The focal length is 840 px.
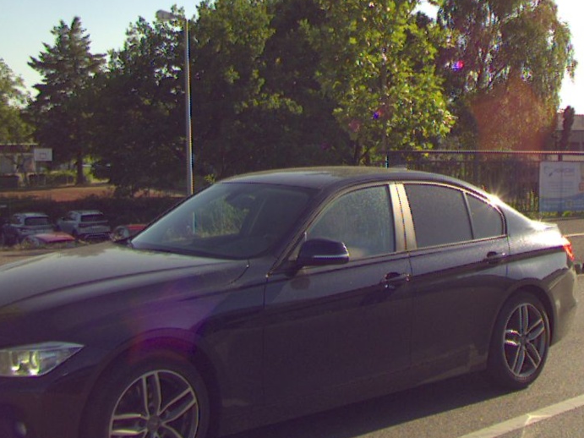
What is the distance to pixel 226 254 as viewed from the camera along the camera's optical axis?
175 inches

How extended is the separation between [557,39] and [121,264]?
51.2 m

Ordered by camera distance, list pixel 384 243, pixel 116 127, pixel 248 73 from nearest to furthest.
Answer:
pixel 384 243 → pixel 248 73 → pixel 116 127

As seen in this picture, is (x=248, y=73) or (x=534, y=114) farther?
(x=534, y=114)

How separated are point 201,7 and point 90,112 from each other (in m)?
7.93

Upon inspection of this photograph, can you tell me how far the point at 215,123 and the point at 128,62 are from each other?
5725mm

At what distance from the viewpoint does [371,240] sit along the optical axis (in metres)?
5.09

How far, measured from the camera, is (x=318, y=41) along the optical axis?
49.3 feet

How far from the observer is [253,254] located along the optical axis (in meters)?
4.30

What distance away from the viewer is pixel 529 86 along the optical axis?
5127cm

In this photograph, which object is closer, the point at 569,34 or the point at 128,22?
the point at 128,22

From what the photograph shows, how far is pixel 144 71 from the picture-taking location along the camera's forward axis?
4409cm

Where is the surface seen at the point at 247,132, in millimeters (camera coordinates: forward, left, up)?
(44516, 2404, 4483)

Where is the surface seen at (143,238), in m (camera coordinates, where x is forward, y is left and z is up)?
(5.24, 0.93, -0.11)

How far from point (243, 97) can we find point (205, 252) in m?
36.4

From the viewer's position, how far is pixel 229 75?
39276 mm

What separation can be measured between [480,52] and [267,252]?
53.6 metres

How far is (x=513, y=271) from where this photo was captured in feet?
17.8

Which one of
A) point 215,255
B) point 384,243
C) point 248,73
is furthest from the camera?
point 248,73

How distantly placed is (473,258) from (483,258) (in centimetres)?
12

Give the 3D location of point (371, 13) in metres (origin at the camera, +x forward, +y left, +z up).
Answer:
(15.04, -1.44, 3.59)

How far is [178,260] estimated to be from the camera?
4.38m
